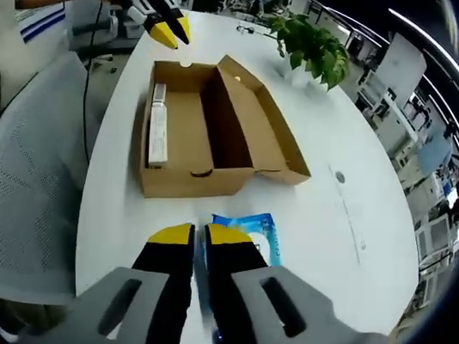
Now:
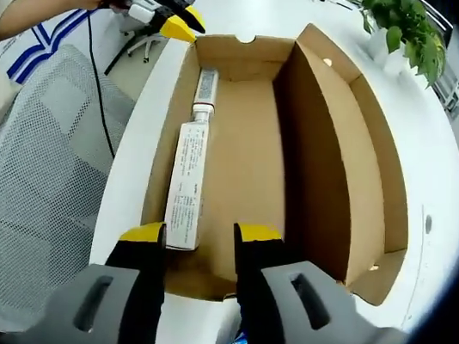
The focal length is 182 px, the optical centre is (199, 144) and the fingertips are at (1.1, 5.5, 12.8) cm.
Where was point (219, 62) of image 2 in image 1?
[166, 78]
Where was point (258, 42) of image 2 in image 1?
[193, 67]
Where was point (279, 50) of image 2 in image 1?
[206, 72]
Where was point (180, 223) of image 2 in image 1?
[157, 150]
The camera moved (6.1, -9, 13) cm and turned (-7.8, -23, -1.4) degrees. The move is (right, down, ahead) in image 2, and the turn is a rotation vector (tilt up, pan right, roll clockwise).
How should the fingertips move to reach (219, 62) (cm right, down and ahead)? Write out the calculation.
Match in image 1: (166, 78)
Lens distortion: too large to triangulate
Depth by eye: about 26.0 cm
Right of the camera: about 3.1 cm
Down from the camera: about -12.8 cm
From the fingertips = (right, down, depth) - fingertips = (3.1, -12.8, 26.0) - (1.1, 5.5, 12.8) = (2.0, -18.3, 13.2) cm
Between the fingers? no
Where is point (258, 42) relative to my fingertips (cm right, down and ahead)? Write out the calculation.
Match in image 1: (193, 67)
Lens distortion: too large to triangulate
Depth by eye: about 21.8 cm
Right of the camera: about 8.3 cm
Down from the camera: about -14.5 cm
From the fingertips = (right, down, depth) - fingertips = (8.3, -14.5, 21.8) - (1.1, 5.5, 12.8) = (7.2, -20.0, 9.0) cm
Between the fingers? no
